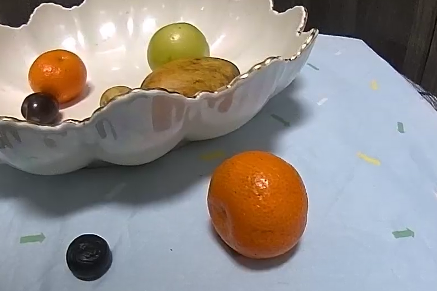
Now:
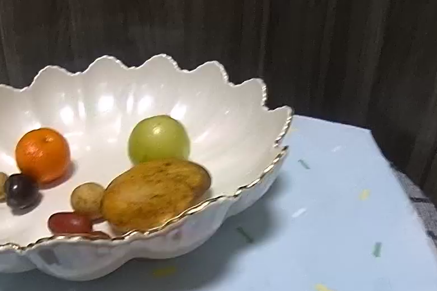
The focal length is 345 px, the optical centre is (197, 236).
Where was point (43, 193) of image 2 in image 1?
[63, 112]
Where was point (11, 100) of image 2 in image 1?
[10, 37]
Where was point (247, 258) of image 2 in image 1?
[288, 137]
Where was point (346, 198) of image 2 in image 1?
[360, 89]
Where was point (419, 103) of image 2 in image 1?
[407, 11]
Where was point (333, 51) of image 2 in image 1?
out of view
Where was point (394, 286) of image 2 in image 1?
[425, 153]
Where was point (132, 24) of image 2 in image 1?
out of view
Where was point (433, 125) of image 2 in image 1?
[422, 30]
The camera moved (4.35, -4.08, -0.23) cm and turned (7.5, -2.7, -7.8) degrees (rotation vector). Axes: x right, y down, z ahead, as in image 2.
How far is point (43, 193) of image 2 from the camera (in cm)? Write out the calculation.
In image 1: (63, 112)
Lens distortion: too large to triangulate
Estimated depth ≈ 25.2 cm
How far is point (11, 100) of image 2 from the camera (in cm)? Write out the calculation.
In image 1: (10, 37)
Lens distortion: too large to triangulate
Estimated depth ≈ 28.6 cm
